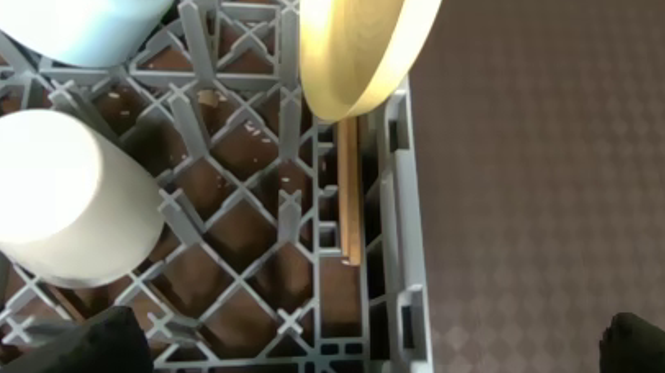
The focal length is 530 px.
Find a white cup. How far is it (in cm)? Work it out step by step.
Position in the image: (54, 195)
Edge pixels: (12, 257), (104, 137)
Apparent span = sqrt((104 - 12)^2 + (257 - 137)^2) = 151 px
True span ≈ 6.2 cm
Depth = focal length * true span / apparent span = 530 * 6.2 / 151 = 21.8 cm
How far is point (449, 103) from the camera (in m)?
0.380
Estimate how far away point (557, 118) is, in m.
0.391
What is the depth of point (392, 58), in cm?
23.0
